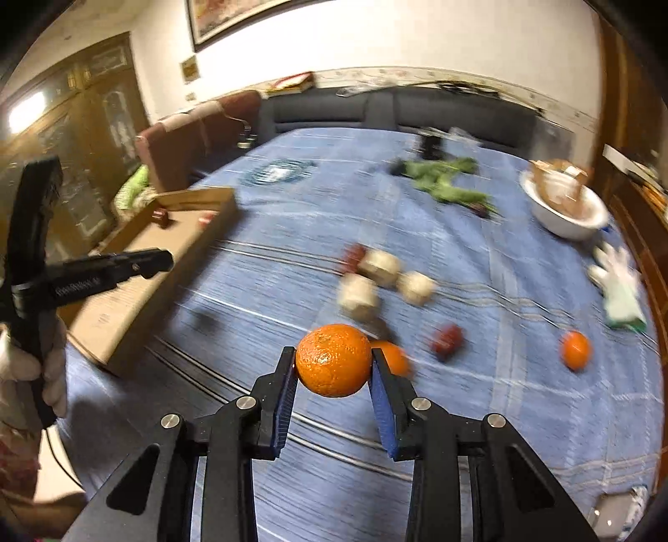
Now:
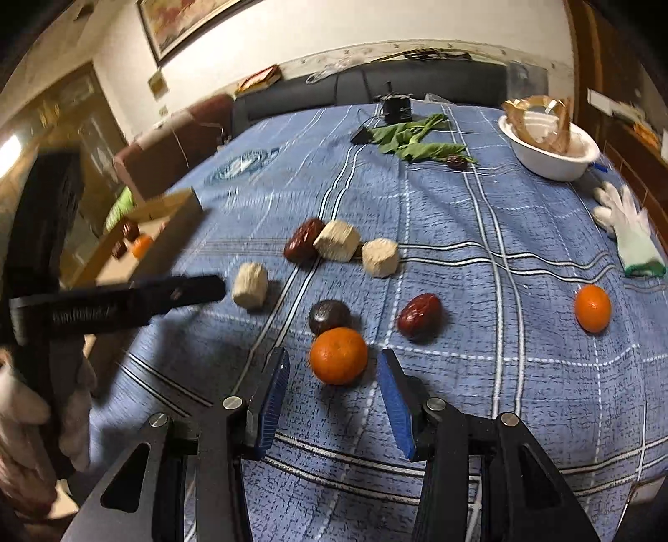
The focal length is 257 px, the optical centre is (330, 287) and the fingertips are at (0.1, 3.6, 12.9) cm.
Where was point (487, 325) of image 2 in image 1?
[493, 354]
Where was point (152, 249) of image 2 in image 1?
[190, 241]
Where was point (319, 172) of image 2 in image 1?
[358, 197]
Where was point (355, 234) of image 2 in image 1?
[395, 264]
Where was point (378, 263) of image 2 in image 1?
[413, 293]
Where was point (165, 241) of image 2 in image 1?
[204, 235]
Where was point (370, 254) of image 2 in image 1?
[406, 284]
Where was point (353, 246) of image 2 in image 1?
[393, 275]
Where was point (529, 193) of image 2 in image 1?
[537, 247]
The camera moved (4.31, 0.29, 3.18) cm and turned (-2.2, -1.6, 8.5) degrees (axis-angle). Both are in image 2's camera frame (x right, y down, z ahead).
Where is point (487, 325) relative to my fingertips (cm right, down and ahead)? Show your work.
Match in image 1: (493, 354)
Lens distortion: too large to triangulate
Estimated depth ~ 13.7 cm
Right of the camera ~ 9.8 cm
Down from the camera ~ 2.4 cm
From the fingertips = (right, down, depth) - fingertips = (9.8, 2.4, 13.7) - (0.1, 3.6, 12.9) = (9.7, -1.2, 0.8) cm
Is that point where the fingertips would close? no
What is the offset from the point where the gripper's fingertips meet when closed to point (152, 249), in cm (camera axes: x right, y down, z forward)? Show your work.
Match in image 1: (190, 241)
Lens distortion: too large to triangulate
Estimated depth ~ 25.0 cm
Right of the camera ~ -21.1 cm
Down from the camera ~ -4.5 cm
From the fingertips = (right, down, depth) - fingertips = (-21.1, -4.5, 25.0) - (0.1, 3.6, 12.9) = (-21.2, -8.1, 12.1) cm
Is that point where the fingertips would close? no
